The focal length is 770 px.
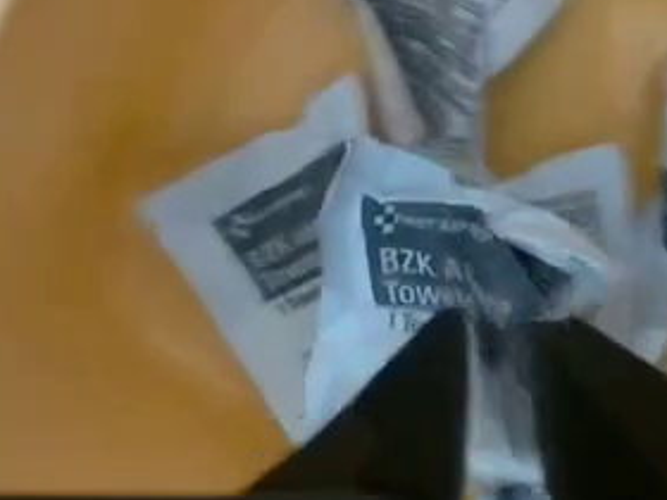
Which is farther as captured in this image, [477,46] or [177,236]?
[177,236]

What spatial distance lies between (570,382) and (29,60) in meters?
0.092

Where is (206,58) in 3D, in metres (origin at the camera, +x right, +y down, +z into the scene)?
(-0.024, -0.036, 0.147)

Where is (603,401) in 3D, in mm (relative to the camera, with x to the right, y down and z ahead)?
(26, 15, 73)

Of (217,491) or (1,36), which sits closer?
(1,36)

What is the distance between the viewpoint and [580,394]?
3.08 inches

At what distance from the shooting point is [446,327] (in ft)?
0.312

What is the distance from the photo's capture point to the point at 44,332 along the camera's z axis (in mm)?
152

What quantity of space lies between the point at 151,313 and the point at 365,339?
52 mm

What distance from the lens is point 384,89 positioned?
0.129 meters

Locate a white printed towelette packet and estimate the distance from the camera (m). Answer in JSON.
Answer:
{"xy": [453, 258], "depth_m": 0.127}

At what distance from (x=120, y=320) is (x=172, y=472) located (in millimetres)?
35

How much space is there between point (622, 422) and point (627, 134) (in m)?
0.080

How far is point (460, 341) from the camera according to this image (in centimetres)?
9.1

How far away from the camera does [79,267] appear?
0.160 meters

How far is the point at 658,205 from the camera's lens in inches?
5.05

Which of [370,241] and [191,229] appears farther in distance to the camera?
[191,229]

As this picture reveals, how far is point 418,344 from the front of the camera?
0.090 metres
